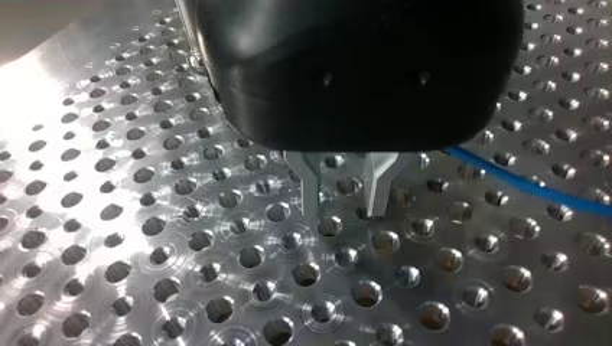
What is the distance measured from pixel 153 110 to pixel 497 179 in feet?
0.504

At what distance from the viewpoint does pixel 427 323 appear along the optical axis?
0.128 metres

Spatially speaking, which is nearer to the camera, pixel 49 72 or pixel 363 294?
pixel 363 294

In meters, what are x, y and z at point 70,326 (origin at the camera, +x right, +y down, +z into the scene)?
(-0.075, 0.044, 0.138)

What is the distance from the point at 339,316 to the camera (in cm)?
13.1

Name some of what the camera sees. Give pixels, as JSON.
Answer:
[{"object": "blue cable", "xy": [520, 180]}]

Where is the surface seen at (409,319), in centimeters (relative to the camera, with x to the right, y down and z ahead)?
(2.9, 3.9, 12.8)

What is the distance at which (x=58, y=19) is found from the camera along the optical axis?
0.284m

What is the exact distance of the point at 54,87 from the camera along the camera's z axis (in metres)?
0.230

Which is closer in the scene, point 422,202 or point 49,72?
point 422,202

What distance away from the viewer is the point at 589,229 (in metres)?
0.141

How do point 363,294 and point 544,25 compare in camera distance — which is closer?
point 363,294

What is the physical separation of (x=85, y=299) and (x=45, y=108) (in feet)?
0.397

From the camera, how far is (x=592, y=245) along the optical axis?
0.140 m

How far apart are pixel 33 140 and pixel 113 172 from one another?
0.168 ft

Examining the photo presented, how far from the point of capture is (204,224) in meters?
0.159

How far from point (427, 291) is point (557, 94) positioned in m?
0.113

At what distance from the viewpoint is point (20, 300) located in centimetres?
14.5
